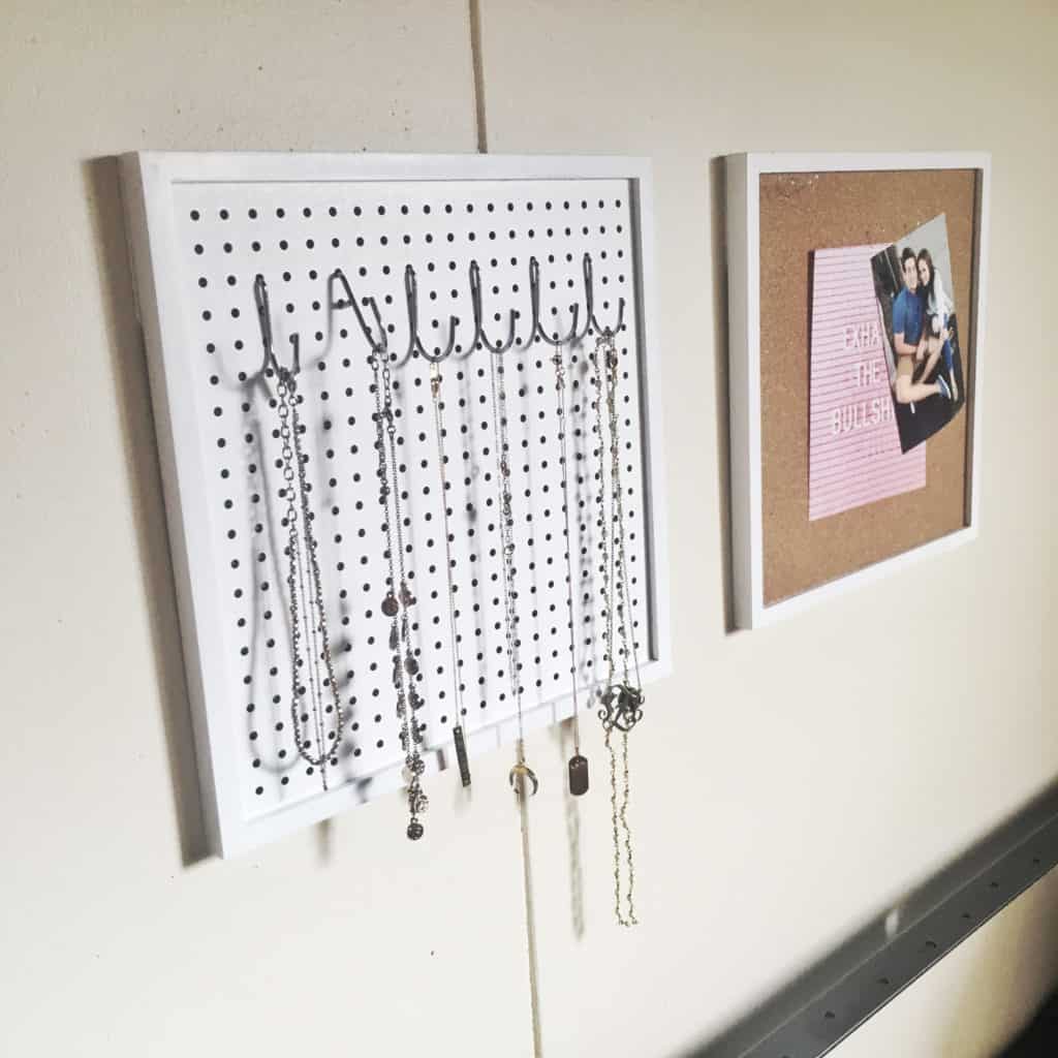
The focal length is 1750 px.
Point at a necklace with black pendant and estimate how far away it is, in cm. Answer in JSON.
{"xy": [621, 615], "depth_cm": 129.0}
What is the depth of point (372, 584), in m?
1.14
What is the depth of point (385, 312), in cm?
111.9
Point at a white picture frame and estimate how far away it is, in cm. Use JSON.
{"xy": [751, 371], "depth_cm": 134.0}
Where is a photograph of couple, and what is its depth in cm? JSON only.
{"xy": [920, 333], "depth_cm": 150.3}
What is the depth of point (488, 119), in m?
1.17
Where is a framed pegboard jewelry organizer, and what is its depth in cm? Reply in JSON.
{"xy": [250, 460], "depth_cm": 106.9}
